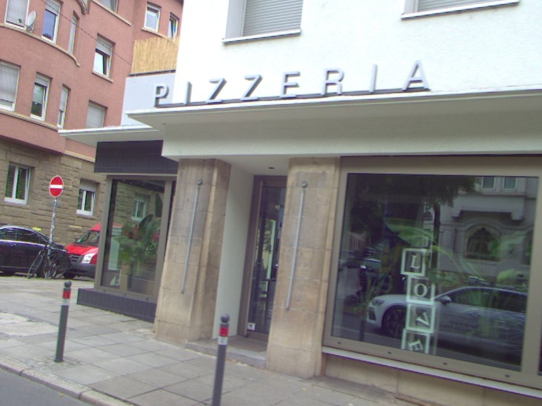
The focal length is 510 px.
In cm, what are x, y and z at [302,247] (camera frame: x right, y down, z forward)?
(38, 54, 635)

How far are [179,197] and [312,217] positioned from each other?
2129mm

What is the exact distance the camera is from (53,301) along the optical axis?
9.33m

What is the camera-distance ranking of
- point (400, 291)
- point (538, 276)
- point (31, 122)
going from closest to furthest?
point (538, 276) < point (400, 291) < point (31, 122)

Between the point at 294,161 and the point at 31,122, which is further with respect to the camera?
the point at 31,122

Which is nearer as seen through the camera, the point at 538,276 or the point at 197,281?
the point at 538,276

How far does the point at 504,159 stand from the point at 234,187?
11.9 ft

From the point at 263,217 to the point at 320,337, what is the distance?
8.79 ft

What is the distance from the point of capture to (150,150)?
8.71 metres

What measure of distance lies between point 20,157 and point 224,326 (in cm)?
1756

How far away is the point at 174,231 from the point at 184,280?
72 centimetres

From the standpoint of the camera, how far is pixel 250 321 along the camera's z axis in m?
7.96

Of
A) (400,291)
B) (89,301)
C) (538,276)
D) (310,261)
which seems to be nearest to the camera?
(538,276)

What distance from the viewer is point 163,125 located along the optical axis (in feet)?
24.6

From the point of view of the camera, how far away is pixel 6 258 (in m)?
13.8

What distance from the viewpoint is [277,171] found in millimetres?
7554

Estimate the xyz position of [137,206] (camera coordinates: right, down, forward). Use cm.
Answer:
(-727, 19, 2744)

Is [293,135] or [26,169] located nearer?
[293,135]

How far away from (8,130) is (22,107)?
1.11 metres

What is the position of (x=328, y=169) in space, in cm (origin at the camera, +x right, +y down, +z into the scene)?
(70, -39, 640)

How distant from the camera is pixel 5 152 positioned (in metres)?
20.8

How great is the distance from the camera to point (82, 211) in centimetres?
2490

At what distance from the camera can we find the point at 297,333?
6.13 metres
